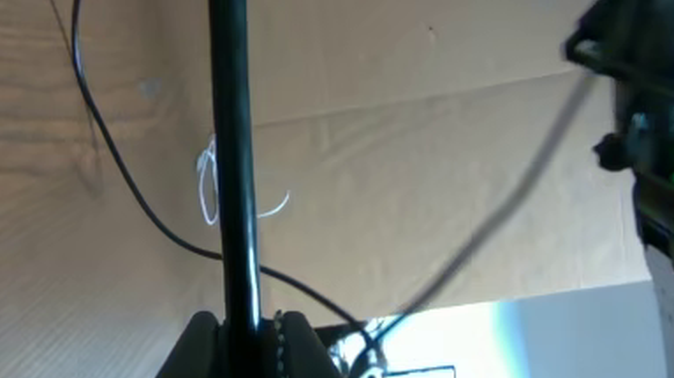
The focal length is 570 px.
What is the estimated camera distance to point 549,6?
3.385 feet

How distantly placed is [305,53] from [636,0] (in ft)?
2.423

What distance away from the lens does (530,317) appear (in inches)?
119.34

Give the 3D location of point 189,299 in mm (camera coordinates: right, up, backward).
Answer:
(-152, -113, -580)

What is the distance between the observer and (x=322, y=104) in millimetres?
1057

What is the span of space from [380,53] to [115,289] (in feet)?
2.467

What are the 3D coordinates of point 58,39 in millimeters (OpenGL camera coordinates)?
(-189, 101, -359)

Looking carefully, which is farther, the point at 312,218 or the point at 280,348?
the point at 312,218

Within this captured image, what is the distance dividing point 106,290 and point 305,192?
0.706m

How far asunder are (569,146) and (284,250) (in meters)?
0.546

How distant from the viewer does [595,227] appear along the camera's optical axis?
110.7cm

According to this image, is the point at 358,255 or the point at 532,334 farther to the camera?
the point at 532,334

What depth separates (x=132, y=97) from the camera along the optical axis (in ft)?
1.623

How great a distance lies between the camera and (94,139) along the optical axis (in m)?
0.399

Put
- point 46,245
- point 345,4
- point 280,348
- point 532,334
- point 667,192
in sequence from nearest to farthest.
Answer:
point 280,348 → point 46,245 → point 667,192 → point 345,4 → point 532,334

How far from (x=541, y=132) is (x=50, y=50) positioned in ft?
2.987

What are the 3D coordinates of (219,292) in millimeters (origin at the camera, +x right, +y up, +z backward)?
(-148, -129, -709)

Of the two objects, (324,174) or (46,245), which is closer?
(46,245)

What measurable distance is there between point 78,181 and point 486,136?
0.839 meters

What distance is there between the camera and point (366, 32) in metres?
1.034

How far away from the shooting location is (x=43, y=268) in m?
0.307

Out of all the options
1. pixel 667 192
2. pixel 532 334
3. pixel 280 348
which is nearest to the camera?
pixel 280 348

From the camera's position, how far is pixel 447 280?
112.5 centimetres
